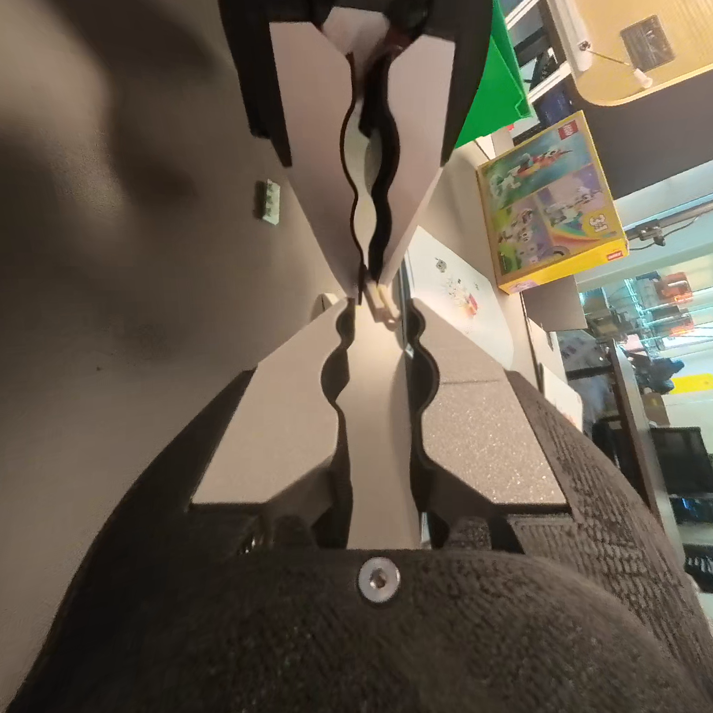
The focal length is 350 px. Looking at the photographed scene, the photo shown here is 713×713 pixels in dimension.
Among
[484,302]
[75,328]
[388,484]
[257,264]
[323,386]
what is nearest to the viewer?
[323,386]

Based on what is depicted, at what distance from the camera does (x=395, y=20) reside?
11.9cm

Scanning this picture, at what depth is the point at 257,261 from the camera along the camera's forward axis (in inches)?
6.98

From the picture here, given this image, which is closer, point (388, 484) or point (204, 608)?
point (204, 608)

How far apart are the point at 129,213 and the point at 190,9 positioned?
133 millimetres

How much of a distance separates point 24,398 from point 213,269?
78 mm

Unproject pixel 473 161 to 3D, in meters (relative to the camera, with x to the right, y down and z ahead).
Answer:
(0.175, -0.290, 0.493)

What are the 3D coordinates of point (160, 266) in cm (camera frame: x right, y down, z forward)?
(-7.6, -3.6, 14.4)

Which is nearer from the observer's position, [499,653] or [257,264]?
[499,653]

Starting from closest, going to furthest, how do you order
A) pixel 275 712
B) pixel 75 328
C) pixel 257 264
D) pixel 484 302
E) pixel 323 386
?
pixel 275 712, pixel 323 386, pixel 75 328, pixel 257 264, pixel 484 302

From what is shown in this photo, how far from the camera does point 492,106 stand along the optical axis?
0.32 m

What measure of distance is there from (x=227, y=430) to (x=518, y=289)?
0.46 m

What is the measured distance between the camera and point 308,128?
12.1 centimetres

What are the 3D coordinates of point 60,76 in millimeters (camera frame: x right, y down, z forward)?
(-107, -103, 131)

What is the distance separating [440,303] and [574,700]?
0.861 ft

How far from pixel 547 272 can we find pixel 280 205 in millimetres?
351

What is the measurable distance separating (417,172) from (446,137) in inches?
0.66

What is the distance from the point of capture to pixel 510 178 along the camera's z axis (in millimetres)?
450

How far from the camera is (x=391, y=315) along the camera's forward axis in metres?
0.14

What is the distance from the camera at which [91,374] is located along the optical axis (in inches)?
4.78

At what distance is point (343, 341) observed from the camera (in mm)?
107

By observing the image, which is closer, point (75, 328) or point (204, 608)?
point (204, 608)

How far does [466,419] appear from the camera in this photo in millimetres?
80
